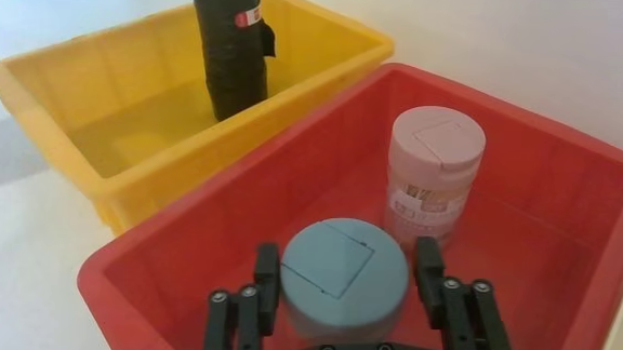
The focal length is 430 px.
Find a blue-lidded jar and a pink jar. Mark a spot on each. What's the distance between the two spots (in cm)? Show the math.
Blue-lidded jar: at (344, 279), depth ≈ 16.0 cm
Pink jar: at (434, 171), depth ≈ 21.6 cm
Gap across the image ≈ 6.2 cm
Depth gap = 21.6 − 16.0 = 5.6 cm
Straight-line distance = √(gap across the image² + depth gap²) = √(6.2² + 5.6²) = 8.4 cm
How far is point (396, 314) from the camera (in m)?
0.16
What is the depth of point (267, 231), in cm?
26.9
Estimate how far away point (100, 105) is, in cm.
36.5
